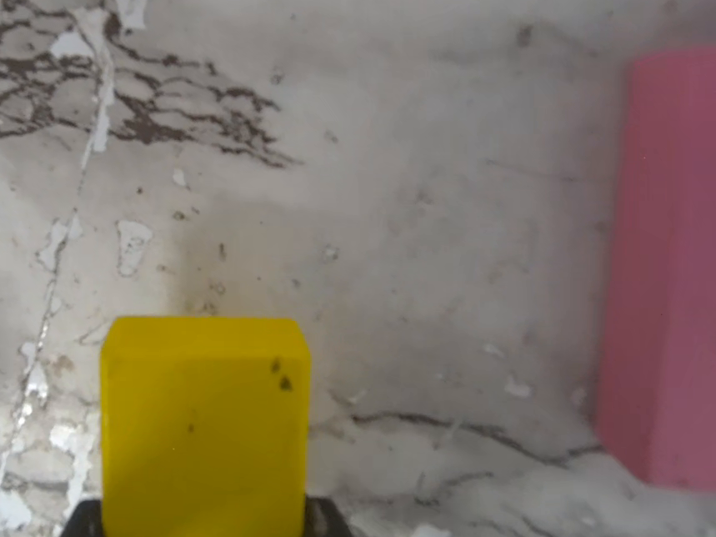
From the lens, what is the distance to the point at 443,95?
0.329 ft

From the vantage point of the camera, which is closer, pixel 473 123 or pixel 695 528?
pixel 473 123

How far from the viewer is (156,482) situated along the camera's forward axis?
7.9cm

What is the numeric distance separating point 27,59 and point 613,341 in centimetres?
11.1

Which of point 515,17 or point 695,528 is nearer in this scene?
point 515,17

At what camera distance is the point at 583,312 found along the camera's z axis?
112 mm

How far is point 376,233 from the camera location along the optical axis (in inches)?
4.10

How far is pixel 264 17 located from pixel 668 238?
0.067m

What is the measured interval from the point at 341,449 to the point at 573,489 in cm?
4.1

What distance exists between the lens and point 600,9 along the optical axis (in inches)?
3.97

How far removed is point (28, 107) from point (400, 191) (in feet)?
0.226

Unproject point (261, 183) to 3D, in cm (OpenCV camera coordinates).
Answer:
(-1.8, -1.4, 9.9)

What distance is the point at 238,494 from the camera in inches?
3.24

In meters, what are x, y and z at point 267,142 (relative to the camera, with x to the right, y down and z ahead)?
(-0.016, -0.021, 0.098)

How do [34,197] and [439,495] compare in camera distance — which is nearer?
[34,197]

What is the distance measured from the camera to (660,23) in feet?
0.337

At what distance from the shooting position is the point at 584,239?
0.358 ft
